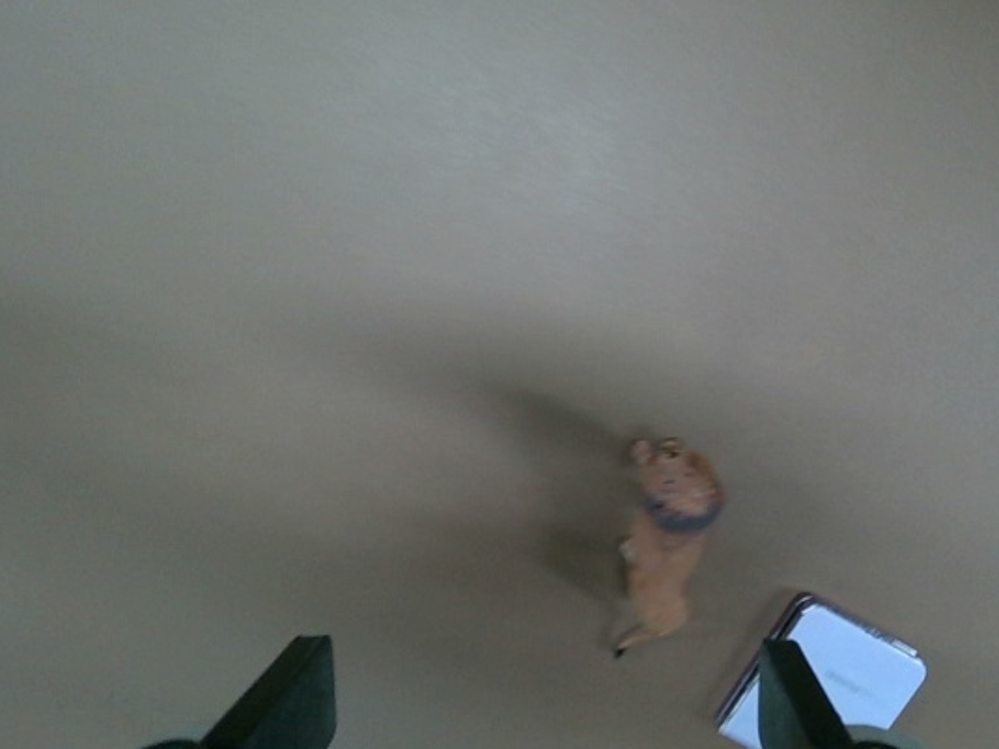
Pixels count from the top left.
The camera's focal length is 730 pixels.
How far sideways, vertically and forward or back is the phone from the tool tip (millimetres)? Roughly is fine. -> 153 mm to the right, 107 mm down, 202 mm forward
